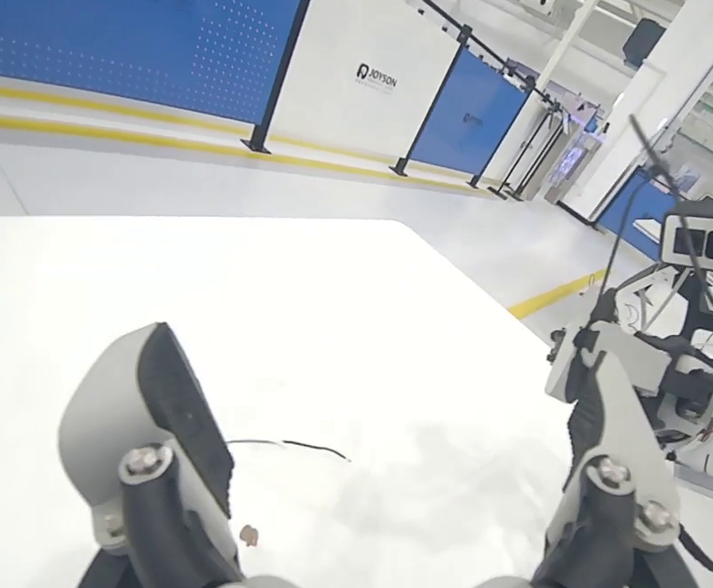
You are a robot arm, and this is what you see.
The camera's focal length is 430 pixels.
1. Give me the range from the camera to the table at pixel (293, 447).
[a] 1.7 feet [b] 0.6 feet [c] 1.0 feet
c
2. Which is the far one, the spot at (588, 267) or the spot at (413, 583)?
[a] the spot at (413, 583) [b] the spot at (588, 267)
b
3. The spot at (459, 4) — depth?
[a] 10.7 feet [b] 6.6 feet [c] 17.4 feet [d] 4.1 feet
c
